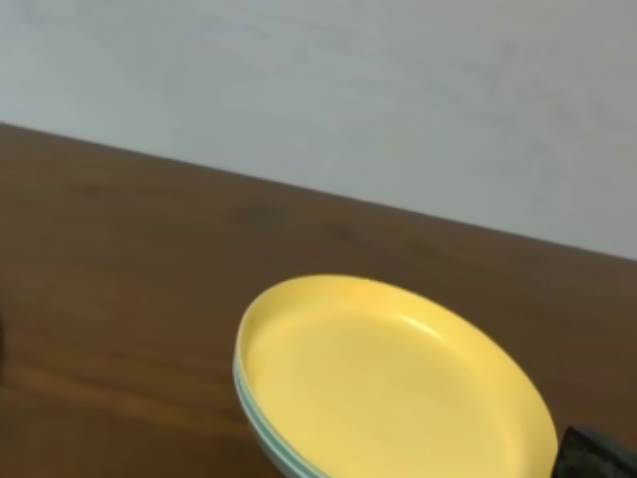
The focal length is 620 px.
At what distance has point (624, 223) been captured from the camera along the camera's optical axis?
26.14 inches

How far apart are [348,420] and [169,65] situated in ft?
1.244

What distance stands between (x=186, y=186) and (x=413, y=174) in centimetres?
22.7

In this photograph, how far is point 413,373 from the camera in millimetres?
391

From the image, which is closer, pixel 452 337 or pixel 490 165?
pixel 452 337

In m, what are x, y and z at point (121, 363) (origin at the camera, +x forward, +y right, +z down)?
(0.339, -0.113, 0.072)

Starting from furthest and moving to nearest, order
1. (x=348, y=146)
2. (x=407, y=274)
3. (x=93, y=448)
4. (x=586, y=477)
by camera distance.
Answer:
(x=348, y=146), (x=407, y=274), (x=93, y=448), (x=586, y=477)

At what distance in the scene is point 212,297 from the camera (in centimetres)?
41.8

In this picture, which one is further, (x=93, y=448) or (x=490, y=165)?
(x=490, y=165)

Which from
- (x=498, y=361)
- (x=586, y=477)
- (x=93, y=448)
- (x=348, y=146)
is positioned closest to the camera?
(x=586, y=477)

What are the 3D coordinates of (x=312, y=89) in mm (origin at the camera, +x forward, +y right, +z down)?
(583, -7, -140)

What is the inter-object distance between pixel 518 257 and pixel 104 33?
1.439 feet

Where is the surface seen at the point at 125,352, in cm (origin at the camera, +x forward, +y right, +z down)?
(34.8, -11.3, 6.7)

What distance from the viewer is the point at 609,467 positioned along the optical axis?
87mm

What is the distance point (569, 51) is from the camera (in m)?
0.579

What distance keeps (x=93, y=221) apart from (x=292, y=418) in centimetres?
23.4

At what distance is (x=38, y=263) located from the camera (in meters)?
0.397

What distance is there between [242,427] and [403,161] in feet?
1.207

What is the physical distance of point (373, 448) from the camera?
0.330 metres

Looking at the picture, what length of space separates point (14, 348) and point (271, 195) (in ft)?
0.996

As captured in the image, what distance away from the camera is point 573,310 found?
1.769 feet

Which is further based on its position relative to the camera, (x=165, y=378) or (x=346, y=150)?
(x=346, y=150)

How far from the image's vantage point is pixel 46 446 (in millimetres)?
276
